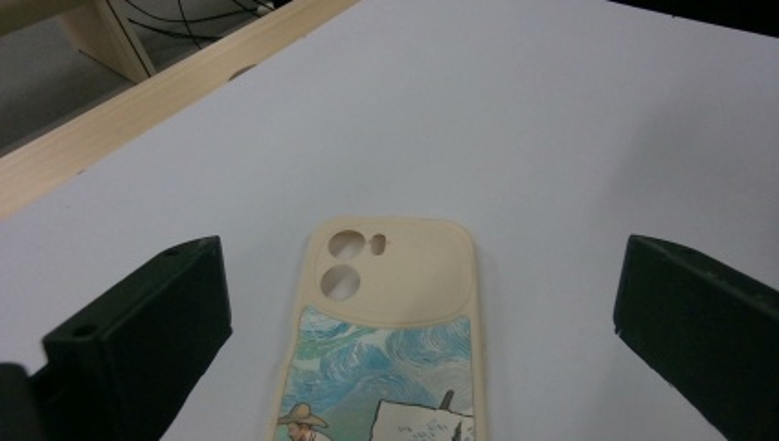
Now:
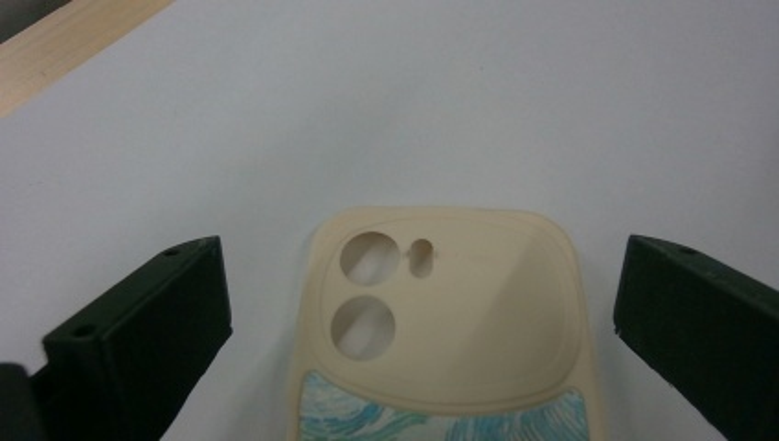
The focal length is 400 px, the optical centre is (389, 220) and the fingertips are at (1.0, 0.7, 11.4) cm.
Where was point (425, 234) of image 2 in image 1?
[381, 231]
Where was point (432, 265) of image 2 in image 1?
[385, 248]
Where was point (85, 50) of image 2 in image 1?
[150, 117]
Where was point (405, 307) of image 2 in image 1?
[367, 271]
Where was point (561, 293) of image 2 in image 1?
[462, 264]
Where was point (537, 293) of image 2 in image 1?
[448, 264]
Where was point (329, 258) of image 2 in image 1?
[321, 245]
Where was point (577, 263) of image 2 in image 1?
[474, 249]
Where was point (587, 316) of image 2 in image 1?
[478, 279]
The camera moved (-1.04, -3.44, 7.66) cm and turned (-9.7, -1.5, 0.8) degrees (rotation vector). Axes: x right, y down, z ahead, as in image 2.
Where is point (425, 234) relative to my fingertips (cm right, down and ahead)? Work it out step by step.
In image 1: (381, 231)
Lens distortion: small
Without the rotation = (381, 231) rotated by (9.7, 1.5, -0.8) degrees = (391, 163)
Shift in y = 163 − 234 = -71 px
Pixels from centre = 163 − 220 = -57 px
Depth = (focal length × move down − pixels from centre × move ahead) / shift = (400 × (-3.44) − (-57) × 7.66) / (-71) = (-1376 − (-436.62)) / (-71) = -939.38 / (-71) = 13.2 cm
Right of the camera = (x − centre x) × depth / focal length = (425 − 389) × 13.2 / 400 = 1.2 cm
Down from the camera = (y − centre y) × depth / focal length = (234 − 220) × 13.2 / 400 = 0.5 cm
From the fingertips = (right, down, depth) − fingertips = (1.2, 0.5, 13.2) − (1.0, 0.7, 11.4) = (0.2, -0.2, 1.8) cm
If I closed now, would that point be between the fingertips? no
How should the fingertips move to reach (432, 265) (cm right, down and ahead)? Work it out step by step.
In image 1: (385, 248)
Lens distortion: small
Without the rotation = (385, 248) rotated by (9.7, 1.5, -0.8) degrees = (395, 180)
Shift in y = 180 − 265 = -85 px
Pixels from centre = 180 − 220 = -40 px
Depth = (focal length × move down − pixels from centre × move ahead) / shift = (400 × (-3.44) − (-40) × 7.66) / (-85) = (-1376 − (-306.4)) / (-85) = -1069.6 / (-85) = 12.6 cm
Right of the camera = (x − centre x) × depth / focal length = (432 − 389) × 12.6 / 400 = 1.4 cm
Down from the camera = (y − centre y) × depth / focal length = (265 − 220) × 12.6 / 400 = 1.4 cm
From the fingertips = (right, down, depth) − fingertips = (1.4, 1.4, 12.6) − (1.0, 0.7, 11.4) = (0.4, 0.7, 1.2) cm
If I closed now, would that point be between the fingertips? maybe
